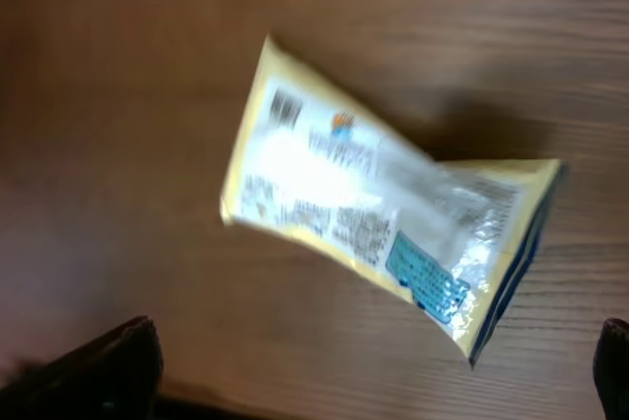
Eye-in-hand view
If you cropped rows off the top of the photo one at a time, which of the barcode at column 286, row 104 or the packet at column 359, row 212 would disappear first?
the barcode
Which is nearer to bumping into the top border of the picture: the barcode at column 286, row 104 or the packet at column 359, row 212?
the barcode
